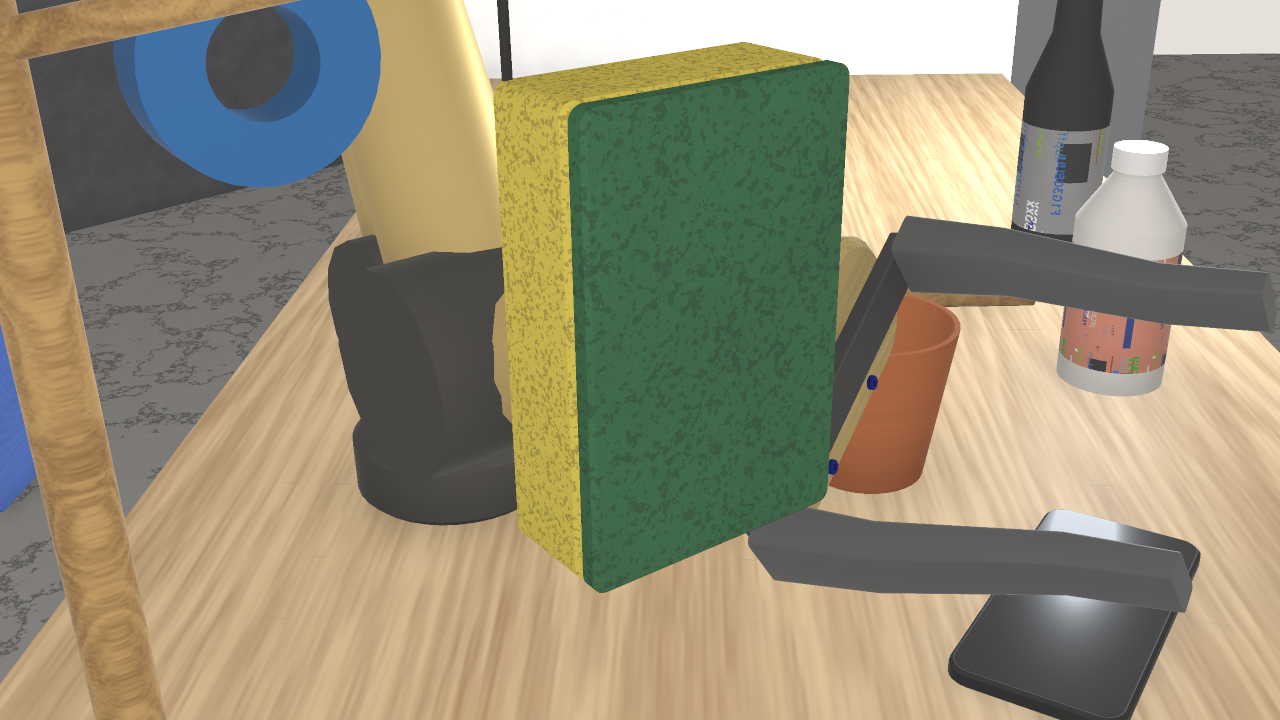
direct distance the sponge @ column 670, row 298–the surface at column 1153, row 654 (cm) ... 37.8
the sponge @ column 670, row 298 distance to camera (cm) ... 26.5
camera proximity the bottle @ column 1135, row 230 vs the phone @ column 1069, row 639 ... phone
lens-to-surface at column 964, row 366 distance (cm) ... 83.0
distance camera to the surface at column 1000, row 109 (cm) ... 143.5
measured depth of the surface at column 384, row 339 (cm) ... 47.4
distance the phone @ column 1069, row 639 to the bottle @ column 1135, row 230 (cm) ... 28.8
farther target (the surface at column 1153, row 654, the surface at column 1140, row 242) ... surface at column 1140, row 242
